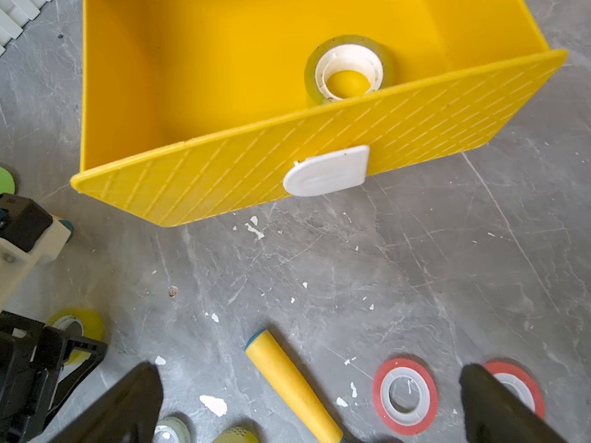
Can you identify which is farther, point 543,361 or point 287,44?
point 543,361

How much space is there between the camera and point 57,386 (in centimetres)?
26.4

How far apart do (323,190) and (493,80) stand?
0.250 ft

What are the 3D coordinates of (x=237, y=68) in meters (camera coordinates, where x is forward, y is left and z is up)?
(0.190, 0.035, 0.087)

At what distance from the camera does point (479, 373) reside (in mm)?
89

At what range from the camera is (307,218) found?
0.324 meters

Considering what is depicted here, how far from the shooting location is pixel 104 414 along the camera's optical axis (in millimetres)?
77

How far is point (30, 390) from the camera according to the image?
235mm

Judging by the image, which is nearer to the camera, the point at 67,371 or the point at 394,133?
the point at 394,133

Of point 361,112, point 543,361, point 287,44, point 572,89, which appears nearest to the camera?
point 361,112

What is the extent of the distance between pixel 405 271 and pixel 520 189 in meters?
0.139

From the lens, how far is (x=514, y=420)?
0.242ft

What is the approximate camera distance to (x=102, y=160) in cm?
13.1

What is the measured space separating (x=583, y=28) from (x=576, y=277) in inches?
10.97

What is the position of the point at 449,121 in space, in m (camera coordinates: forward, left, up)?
(0.131, -0.065, 0.040)

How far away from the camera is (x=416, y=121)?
12.5cm

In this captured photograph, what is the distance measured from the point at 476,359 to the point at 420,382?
5.2 cm

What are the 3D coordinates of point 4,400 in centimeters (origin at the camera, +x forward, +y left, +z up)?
(21.2, 18.3, -10.4)

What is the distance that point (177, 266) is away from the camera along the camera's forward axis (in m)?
0.325

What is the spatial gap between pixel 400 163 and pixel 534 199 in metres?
0.227

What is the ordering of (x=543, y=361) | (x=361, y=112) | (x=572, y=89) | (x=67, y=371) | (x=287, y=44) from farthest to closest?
(x=572, y=89) > (x=67, y=371) > (x=543, y=361) > (x=287, y=44) > (x=361, y=112)

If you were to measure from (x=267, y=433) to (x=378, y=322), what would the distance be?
127 millimetres

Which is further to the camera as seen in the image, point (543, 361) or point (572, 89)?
point (572, 89)
